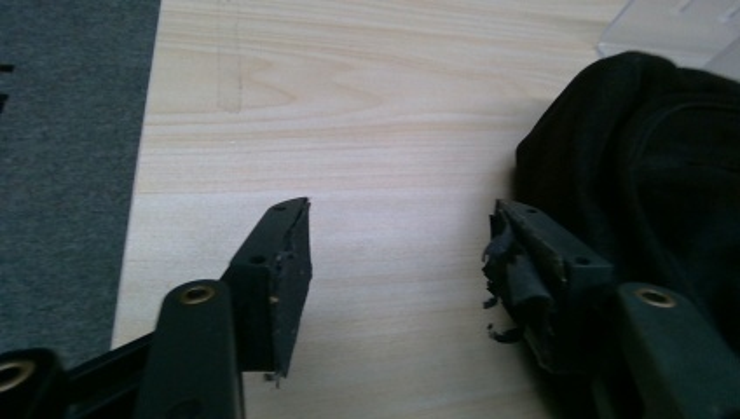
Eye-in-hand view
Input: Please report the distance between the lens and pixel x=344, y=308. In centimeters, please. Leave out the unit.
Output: 13.1
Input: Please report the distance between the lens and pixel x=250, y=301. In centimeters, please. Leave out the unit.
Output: 7.2
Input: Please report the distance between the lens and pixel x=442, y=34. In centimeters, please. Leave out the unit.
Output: 21.8
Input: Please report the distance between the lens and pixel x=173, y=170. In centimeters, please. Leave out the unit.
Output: 14.3
